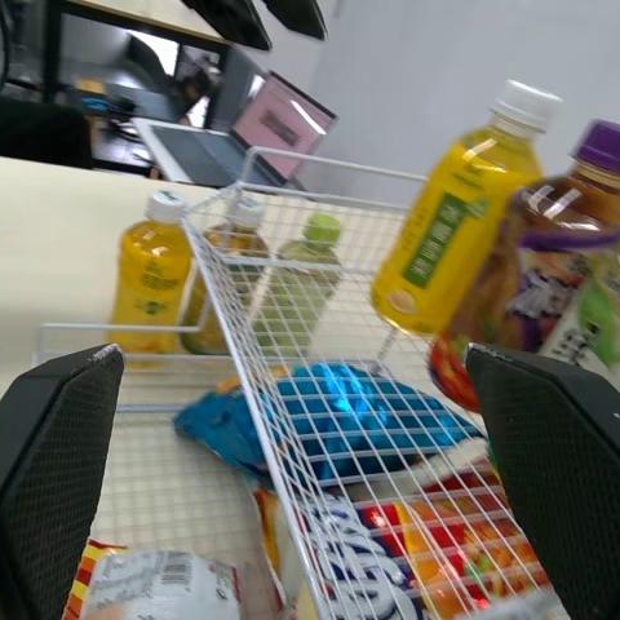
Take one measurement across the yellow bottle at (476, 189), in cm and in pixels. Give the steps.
Actual span: about 14.4 cm
Endpoints: (392, 323), (539, 90)
Span in pixels = sqrt((539 - 392)^2 + (323 - 90)^2) = 275 px
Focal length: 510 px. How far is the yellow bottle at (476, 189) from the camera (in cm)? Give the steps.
Distance from the camera = focal length * actual span / span in pixels = 510 * 14.4 / 275 = 26.7 cm
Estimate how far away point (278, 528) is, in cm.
28.8
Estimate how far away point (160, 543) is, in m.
0.307
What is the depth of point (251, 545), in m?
0.318
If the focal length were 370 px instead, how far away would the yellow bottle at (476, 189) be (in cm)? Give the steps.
Distance from the camera = focal length * actual span / span in pixels = 370 * 14.4 / 275 = 19.4 cm
